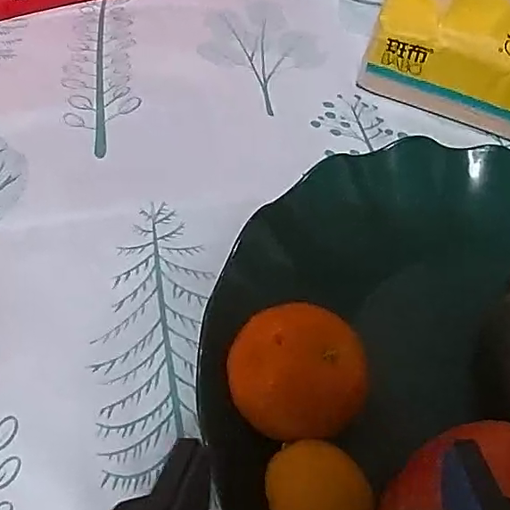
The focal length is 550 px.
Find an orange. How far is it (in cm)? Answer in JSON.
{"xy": [294, 359], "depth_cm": 16.3}
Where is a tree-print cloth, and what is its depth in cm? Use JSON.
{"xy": [77, 162], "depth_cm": 23.7}
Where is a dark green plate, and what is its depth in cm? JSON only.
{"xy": [408, 239], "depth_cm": 23.9}
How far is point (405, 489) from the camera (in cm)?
14.5
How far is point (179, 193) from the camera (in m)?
0.239
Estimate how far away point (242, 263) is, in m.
0.198
